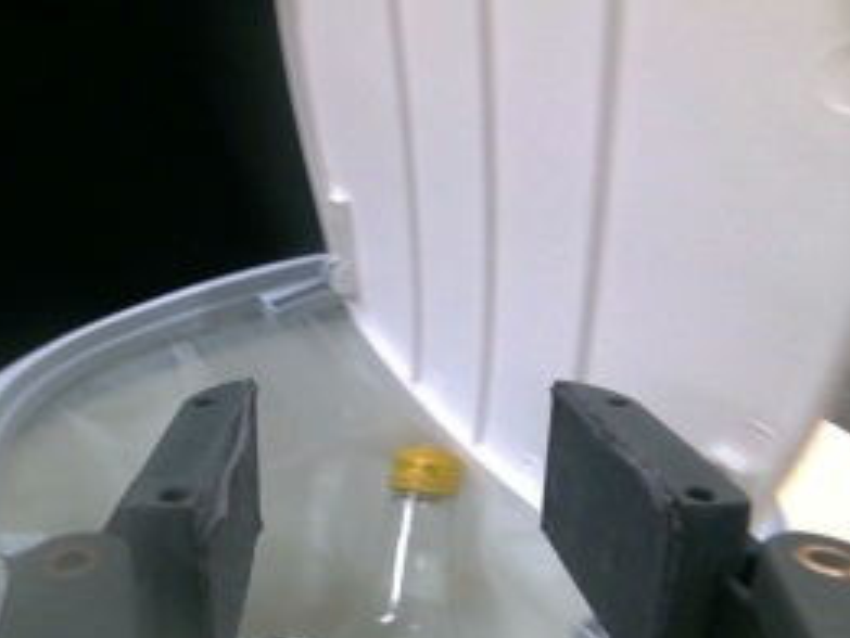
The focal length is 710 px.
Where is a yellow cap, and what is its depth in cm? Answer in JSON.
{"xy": [428, 473], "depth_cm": 28.1}
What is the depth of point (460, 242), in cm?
19.3
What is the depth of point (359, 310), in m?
0.254
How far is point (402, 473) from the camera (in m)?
0.286
